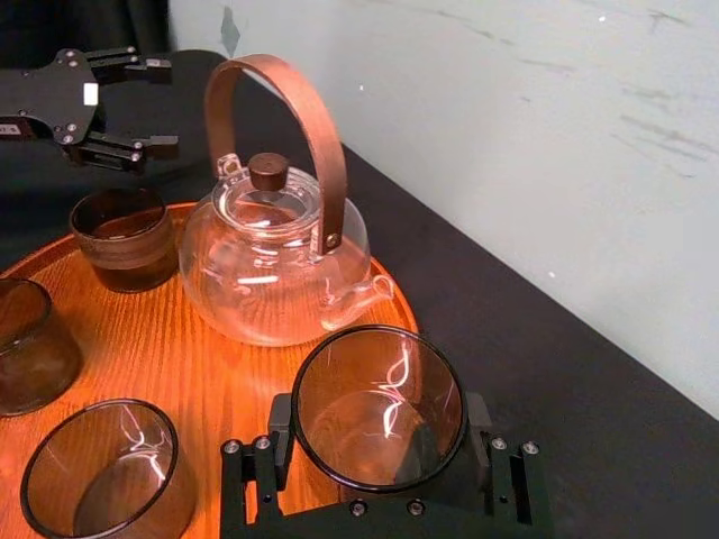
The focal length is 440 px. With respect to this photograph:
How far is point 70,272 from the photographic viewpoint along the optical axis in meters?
0.370

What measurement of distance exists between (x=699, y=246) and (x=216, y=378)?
1.106 ft

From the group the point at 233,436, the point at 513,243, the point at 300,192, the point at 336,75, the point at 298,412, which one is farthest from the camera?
the point at 336,75

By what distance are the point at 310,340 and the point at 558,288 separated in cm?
22.6

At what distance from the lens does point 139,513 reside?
0.624 feet

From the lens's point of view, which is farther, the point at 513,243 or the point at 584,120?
the point at 513,243

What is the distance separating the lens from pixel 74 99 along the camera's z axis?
0.312m

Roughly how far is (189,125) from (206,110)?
0.314m

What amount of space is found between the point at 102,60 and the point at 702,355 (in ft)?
1.635

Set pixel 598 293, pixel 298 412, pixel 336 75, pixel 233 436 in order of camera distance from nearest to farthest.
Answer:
pixel 298 412
pixel 233 436
pixel 598 293
pixel 336 75

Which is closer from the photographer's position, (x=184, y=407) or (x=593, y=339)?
(x=184, y=407)

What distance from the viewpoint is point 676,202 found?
0.949ft

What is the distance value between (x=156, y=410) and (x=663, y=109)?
344 mm

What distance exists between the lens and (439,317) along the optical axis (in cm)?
36.8

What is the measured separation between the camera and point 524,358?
0.344 meters

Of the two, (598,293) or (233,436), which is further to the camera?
(598,293)

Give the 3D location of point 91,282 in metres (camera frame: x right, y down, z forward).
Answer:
(-0.224, 0.005, 0.364)

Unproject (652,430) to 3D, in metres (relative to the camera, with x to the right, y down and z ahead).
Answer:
(0.203, 0.108, 0.307)

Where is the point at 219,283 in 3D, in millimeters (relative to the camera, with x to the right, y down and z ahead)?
(-95, 5, 296)

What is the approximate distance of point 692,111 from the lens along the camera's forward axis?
26.2cm

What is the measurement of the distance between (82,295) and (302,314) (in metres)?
0.192

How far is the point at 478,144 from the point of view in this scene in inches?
15.83

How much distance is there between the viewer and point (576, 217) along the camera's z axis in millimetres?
351
